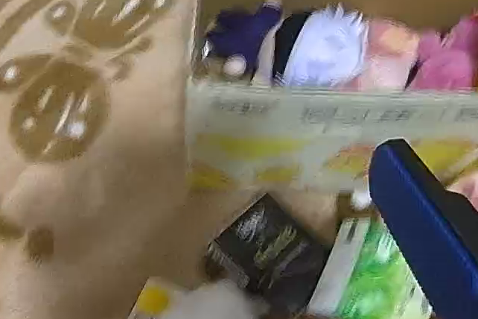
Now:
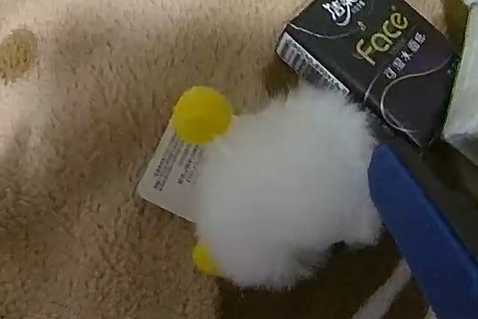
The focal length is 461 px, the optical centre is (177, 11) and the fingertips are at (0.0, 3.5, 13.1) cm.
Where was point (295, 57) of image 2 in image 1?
[219, 257]
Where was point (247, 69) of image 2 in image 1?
[190, 262]
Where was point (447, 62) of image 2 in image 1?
[317, 263]
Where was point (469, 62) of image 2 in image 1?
[329, 266]
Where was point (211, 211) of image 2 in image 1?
out of view
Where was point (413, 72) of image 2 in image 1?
[291, 272]
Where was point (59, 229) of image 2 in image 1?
out of view
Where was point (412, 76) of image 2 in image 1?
[290, 274]
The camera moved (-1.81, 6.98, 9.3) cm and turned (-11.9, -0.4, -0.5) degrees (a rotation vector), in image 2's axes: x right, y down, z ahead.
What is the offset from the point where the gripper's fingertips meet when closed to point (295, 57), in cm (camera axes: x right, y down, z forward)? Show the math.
Same point in image 1: (219, 257)
Lens distortion: too large to triangulate
Depth by eye ≈ 15.5 cm
Right of the camera = (x − centre x) × depth / focal length = (295 − 177) × 15.5 / 461 = 4.0 cm
Down from the camera = (y − centre y) × depth / focal length = (57 − 11) × 15.5 / 461 = 1.5 cm
From the fingertips = (right, down, depth) − fingertips = (4.0, 1.5, 15.5) − (0.0, 3.5, 13.1) = (4.0, -2.0, 2.4) cm
Between the fingers? no
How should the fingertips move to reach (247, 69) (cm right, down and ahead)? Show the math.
Same point in image 1: (190, 262)
Lens distortion: too large to triangulate
Depth by eye ≈ 16.8 cm
Right of the camera = (x − centre x) × depth / focal length = (247 − 177) × 16.8 / 461 = 2.6 cm
Down from the camera = (y − centre y) × depth / focal length = (69 − 11) × 16.8 / 461 = 2.1 cm
From the fingertips = (right, down, depth) − fingertips = (2.6, 2.1, 16.8) − (0.0, 3.5, 13.1) = (2.6, -1.4, 3.7) cm
Between the fingers? no
